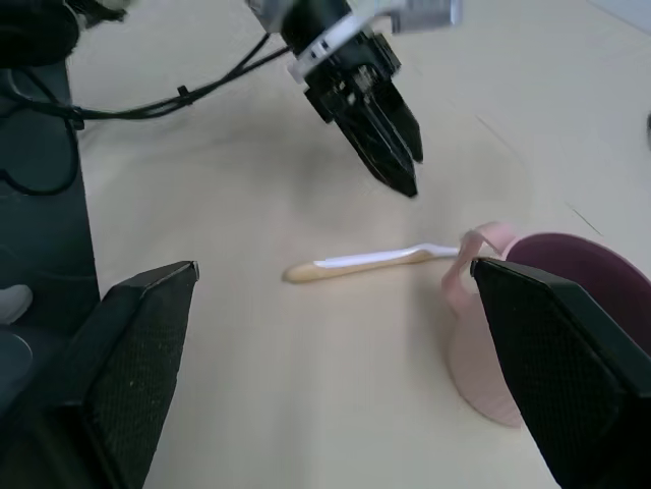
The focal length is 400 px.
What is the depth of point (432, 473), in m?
0.22
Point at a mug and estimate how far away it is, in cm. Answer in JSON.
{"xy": [615, 284], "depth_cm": 20.2}
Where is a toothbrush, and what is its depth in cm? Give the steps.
Pixel: (342, 265)
Opposite edges: (283, 276), (452, 247)
Apparent size = √((452 - 283)² + (276 - 247)²) = 171 px
Actual size ≈ 13.0 cm
Distance = focal length · actual size / apparent size = 400 · 13.0 / 171 = 30.4 cm
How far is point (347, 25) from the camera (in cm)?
23.7
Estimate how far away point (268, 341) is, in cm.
26.2
